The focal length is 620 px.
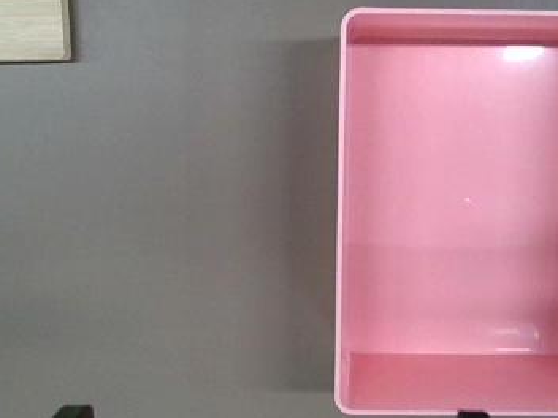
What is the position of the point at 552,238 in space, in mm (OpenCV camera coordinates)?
(259, 28, 564)

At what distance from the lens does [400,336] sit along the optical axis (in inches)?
23.22

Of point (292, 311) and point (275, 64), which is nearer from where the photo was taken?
point (275, 64)

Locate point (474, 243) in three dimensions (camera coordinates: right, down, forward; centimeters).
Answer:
(18.5, 3.2, 56.9)

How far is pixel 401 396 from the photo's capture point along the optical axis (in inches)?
20.26

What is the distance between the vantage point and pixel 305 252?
582 millimetres

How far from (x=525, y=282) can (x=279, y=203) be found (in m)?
0.247

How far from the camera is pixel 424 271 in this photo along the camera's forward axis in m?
0.577

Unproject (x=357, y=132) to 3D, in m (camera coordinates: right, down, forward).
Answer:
(0.072, -0.070, 0.559)

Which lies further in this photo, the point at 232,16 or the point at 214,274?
the point at 214,274

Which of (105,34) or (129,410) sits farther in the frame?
(129,410)

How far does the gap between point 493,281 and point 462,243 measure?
49 mm

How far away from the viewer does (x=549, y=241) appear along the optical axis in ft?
1.853

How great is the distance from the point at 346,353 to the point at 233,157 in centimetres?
21.0

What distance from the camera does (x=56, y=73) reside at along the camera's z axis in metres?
0.569

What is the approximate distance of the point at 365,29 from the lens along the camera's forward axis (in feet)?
1.648

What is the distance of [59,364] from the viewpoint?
0.618 meters

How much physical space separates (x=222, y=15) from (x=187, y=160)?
135 mm

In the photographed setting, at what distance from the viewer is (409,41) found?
0.541 meters

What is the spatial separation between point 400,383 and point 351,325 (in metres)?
0.078

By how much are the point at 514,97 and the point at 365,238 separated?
18.8cm
